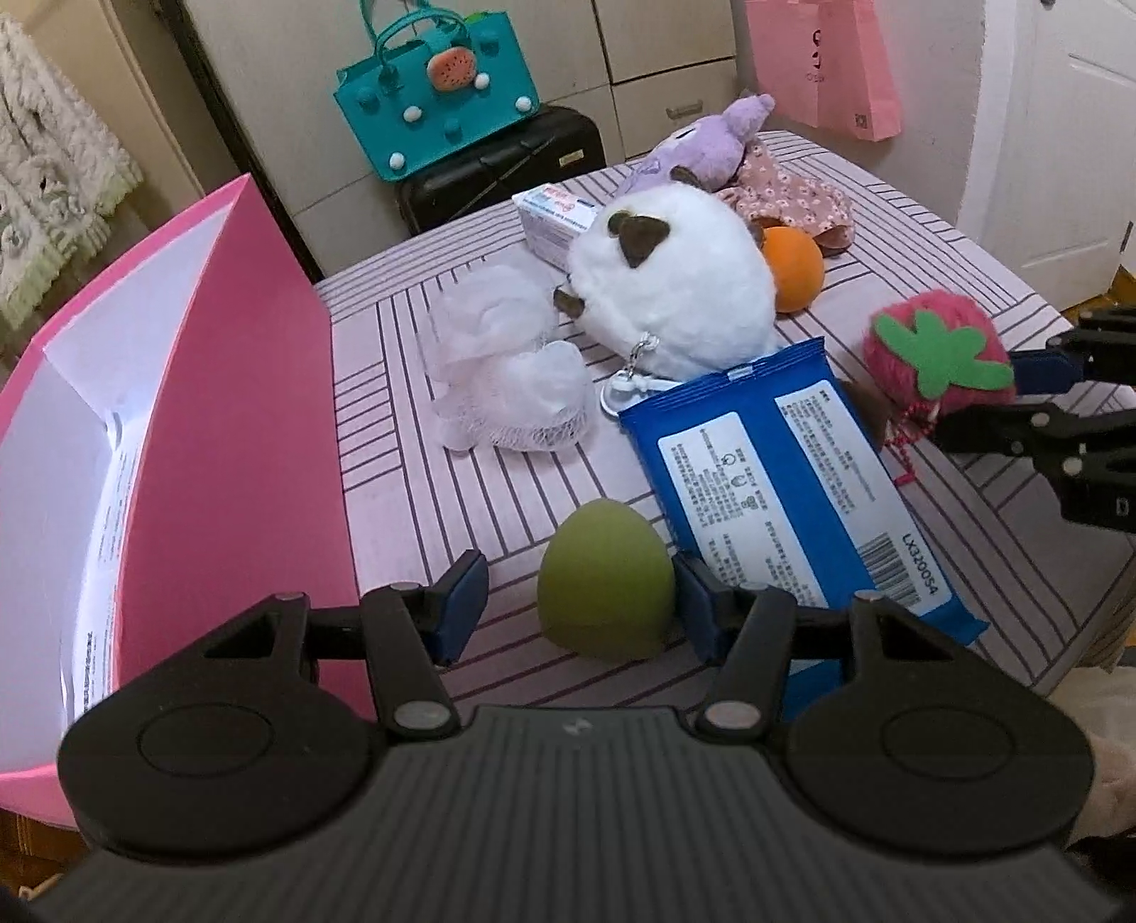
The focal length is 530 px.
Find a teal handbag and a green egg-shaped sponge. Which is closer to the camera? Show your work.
Teal handbag: at (419, 101), depth ≈ 67.5 cm
Green egg-shaped sponge: at (605, 584), depth ≈ 13.5 cm
Compare the depths: 13.5 < 67.5
Answer: green egg-shaped sponge
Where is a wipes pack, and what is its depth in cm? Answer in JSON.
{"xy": [767, 476], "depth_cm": 16.5}
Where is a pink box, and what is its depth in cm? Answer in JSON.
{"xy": [171, 485], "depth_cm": 9.7}
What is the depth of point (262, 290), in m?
0.200
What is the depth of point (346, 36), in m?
0.659
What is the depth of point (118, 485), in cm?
25.6
